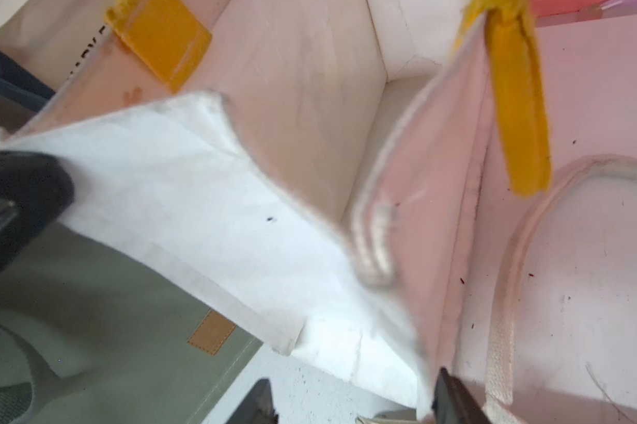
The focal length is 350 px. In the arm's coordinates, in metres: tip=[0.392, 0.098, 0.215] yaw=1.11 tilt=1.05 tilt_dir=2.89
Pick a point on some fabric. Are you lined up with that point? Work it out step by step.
Fabric: pixel (151, 20)
Going straight down, the gripper lands at: (453, 416)
Gap right in the picture ≈ -0.088 m
Gap up in the picture ≈ 0.141 m
Picture right, in the arm's axes = (cos(yaw), sin(yaw)) = (cos(1.11), sin(1.11)) = (0.445, 0.896)
Picture up, in the arm's axes = (-sin(yaw), cos(yaw)) = (-0.896, 0.445)
Move = gap right × picture right + gap up × picture up = -0.088 × (0.445, 0.896) + 0.141 × (-0.896, 0.445) = (-0.165, -0.016) m
Target = tip + move = (0.392, 0.098) + (-0.165, -0.016) = (0.227, 0.082) m
Distance to move = √((-0.165)² + (-0.016)²) = 0.166 m
Lined up (within 0.02 m)? 0.166 ≥ 0.02, so no
